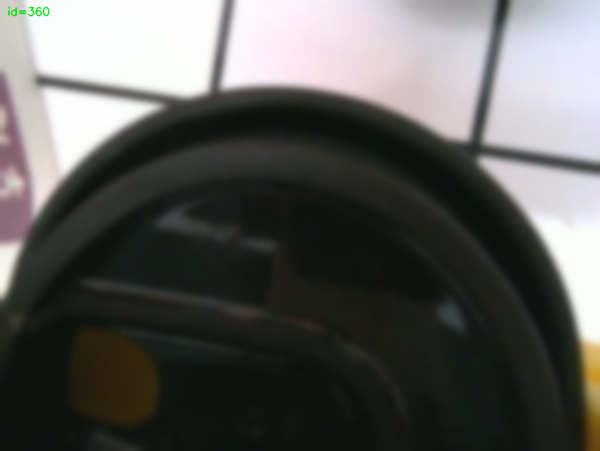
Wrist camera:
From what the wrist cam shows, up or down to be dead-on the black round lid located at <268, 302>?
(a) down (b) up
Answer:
(b) up
